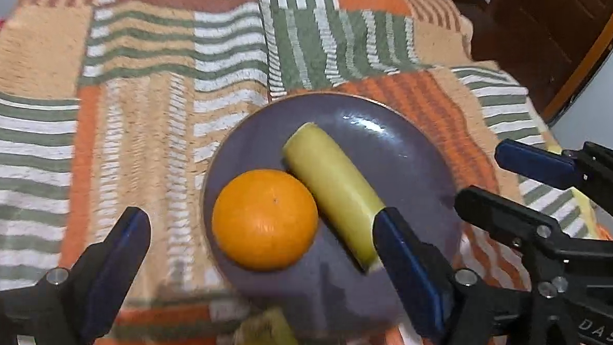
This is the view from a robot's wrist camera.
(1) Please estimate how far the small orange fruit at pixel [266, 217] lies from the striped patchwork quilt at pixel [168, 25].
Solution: ~23.6 centimetres
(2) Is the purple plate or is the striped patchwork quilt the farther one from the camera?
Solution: The striped patchwork quilt
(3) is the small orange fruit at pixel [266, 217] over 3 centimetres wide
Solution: Yep
